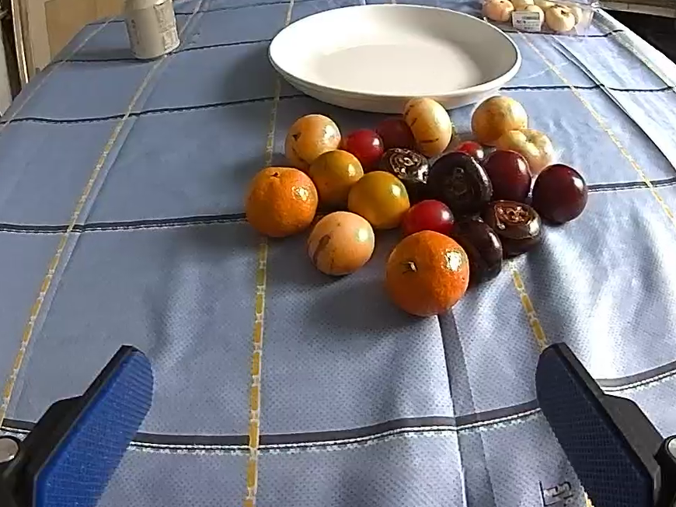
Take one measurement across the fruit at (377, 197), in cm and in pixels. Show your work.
Actual size ≈ 3.6 cm
Edge pixels: (356, 182), (402, 214)
Size in the image = √((402 − 356)² + (214 − 182)²) = 56 px
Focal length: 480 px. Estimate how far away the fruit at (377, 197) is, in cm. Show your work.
Distance from the camera = focal length × actual size / size in the image = 480 × 3.6 / 56 = 30.9 cm
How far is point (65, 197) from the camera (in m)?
0.356
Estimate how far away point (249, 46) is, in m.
0.568
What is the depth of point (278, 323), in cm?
26.6
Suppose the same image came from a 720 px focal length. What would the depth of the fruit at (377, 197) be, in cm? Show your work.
Distance from the camera = focal length × actual size / size in the image = 720 × 3.6 / 56 = 46.3 cm
